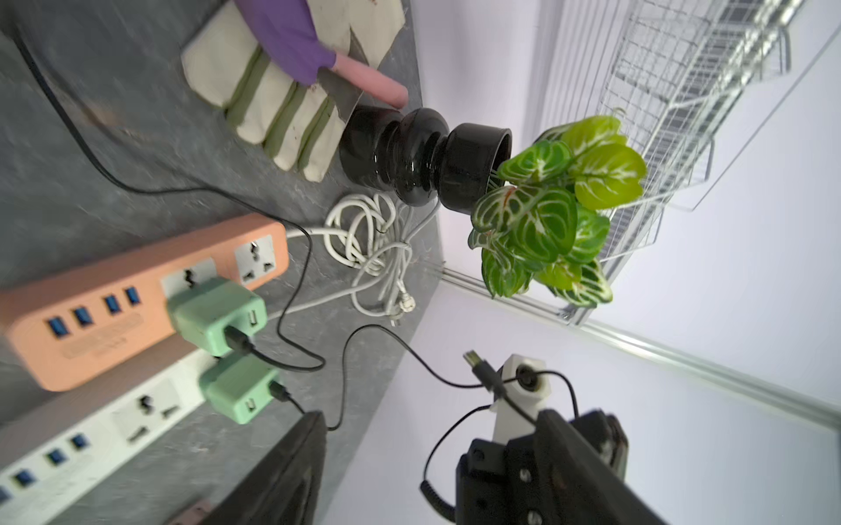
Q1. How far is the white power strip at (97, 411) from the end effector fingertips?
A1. The fingertips are 0.217m from the white power strip at (97, 411).

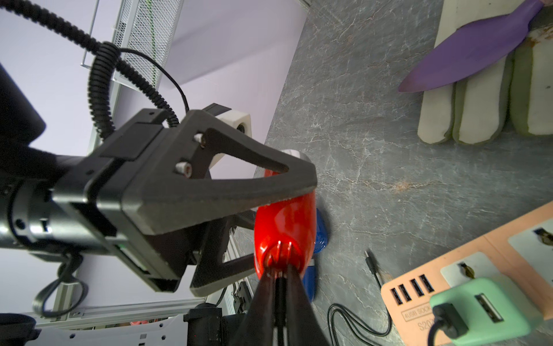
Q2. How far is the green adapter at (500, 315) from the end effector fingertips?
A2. The fingertips are 0.123m from the green adapter at (500, 315).

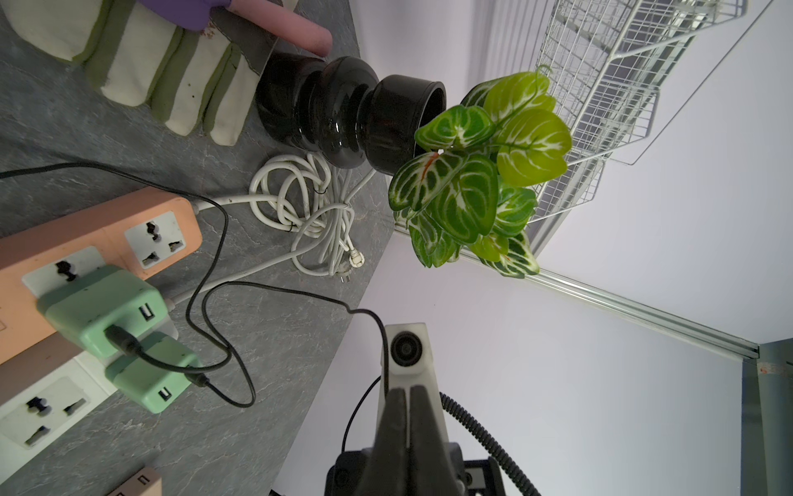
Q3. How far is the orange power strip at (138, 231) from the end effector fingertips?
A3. The fingertips are 0.222m from the orange power strip at (138, 231).

